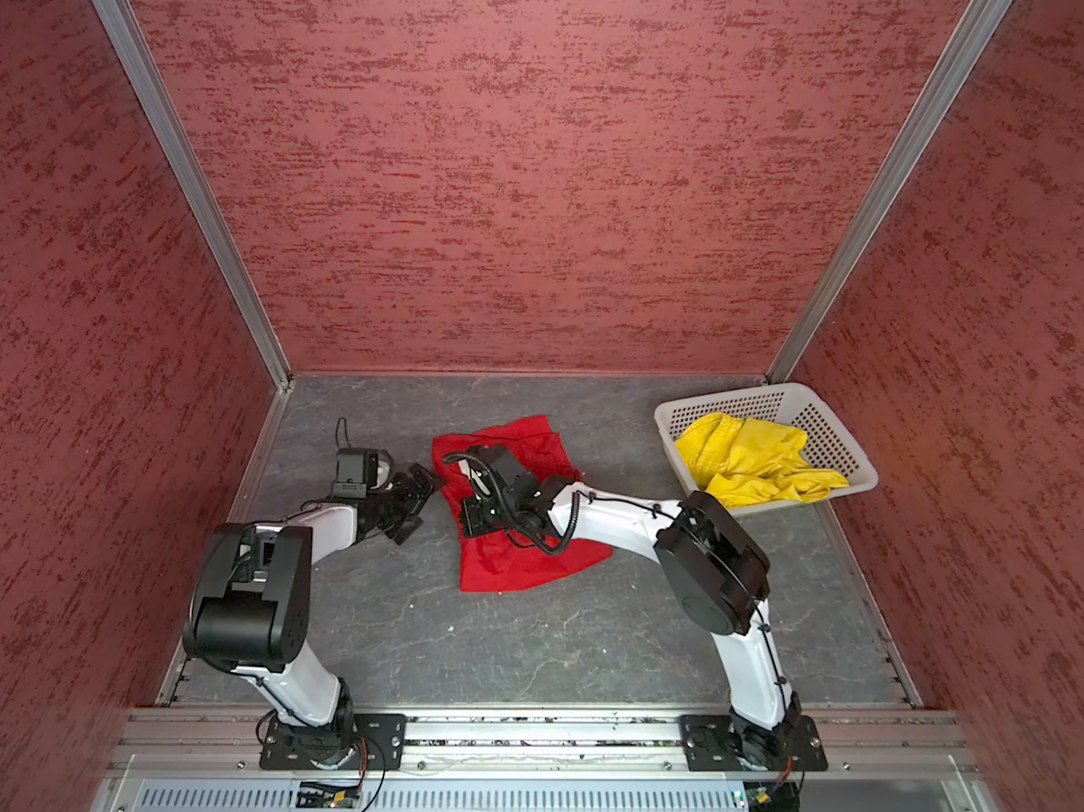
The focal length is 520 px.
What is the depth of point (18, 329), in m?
0.596
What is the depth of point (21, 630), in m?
0.599
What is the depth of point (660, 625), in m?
0.868
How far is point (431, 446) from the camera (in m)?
1.100
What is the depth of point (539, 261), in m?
1.036
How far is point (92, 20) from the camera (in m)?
0.707
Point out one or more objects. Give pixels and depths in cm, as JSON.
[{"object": "white plastic laundry basket", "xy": [828, 442], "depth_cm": 103.8}, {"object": "aluminium front rail", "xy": [907, 745], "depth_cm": 76.9}, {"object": "white slotted cable duct", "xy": [162, 798], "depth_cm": 71.2}, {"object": "left small circuit board", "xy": [311, 795], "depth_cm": 73.5}]
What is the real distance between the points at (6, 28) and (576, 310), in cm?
92.0
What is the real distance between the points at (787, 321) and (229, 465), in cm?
123.3
